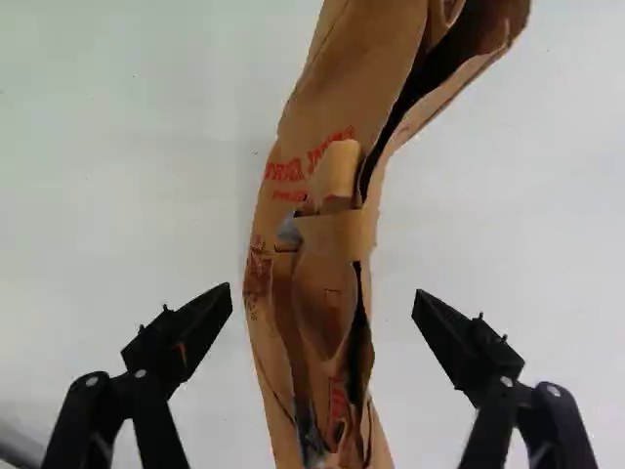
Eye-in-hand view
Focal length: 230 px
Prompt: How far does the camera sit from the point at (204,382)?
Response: 0.41 meters

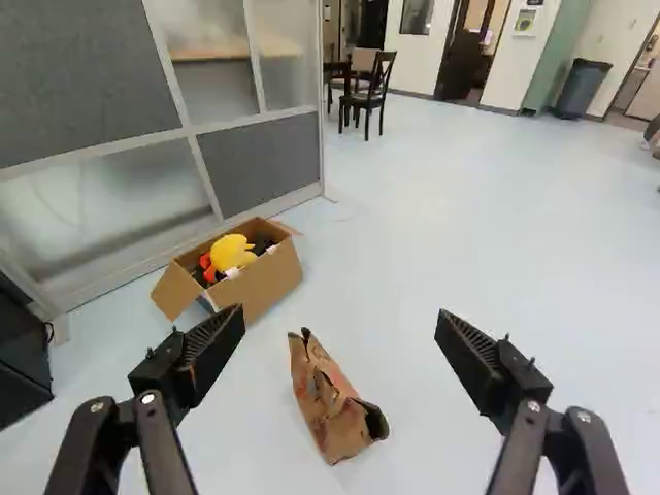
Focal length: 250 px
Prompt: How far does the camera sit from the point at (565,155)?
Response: 2.91 meters

